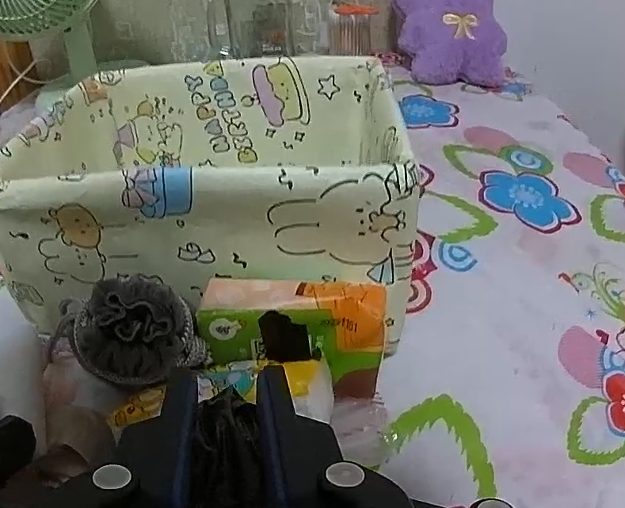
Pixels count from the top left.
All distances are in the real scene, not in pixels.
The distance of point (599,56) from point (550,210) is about 20.7in.
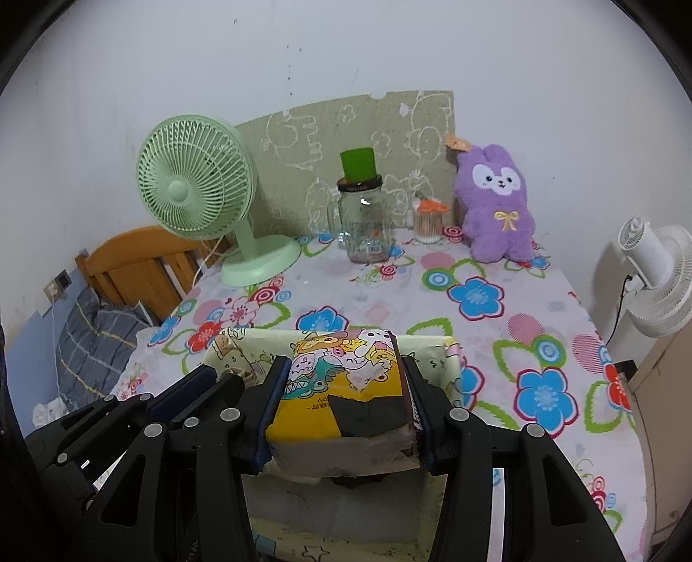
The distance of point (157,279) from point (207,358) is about 29.9in.
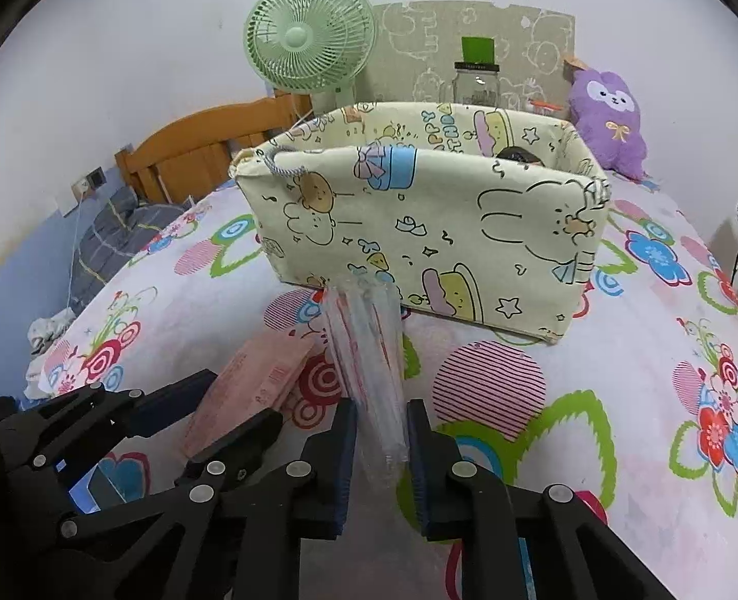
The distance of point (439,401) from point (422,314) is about 2.3in.
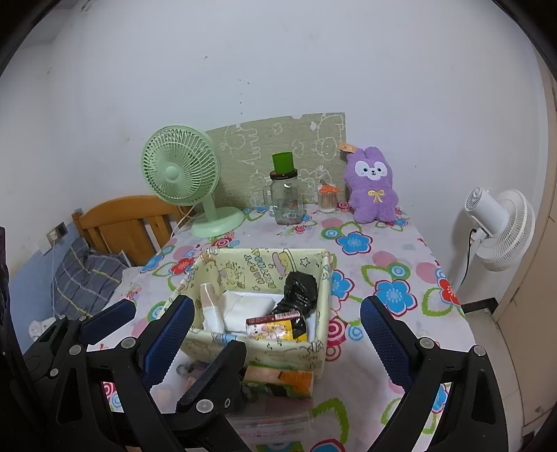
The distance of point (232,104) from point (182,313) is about 25.3in.
